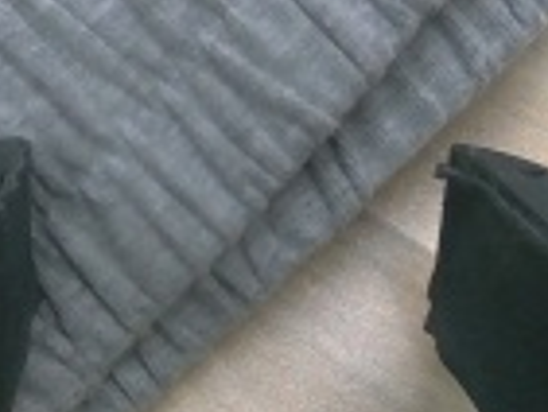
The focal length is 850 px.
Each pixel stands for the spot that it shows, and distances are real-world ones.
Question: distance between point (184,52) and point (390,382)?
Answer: Best guess: 0.052 meters.

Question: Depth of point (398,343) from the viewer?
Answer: 0.120 meters, roughly.

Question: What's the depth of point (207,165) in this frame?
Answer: 0.103 meters from the camera.

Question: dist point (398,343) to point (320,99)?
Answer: ~0.037 meters

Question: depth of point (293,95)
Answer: Somewhere near 0.103 meters.

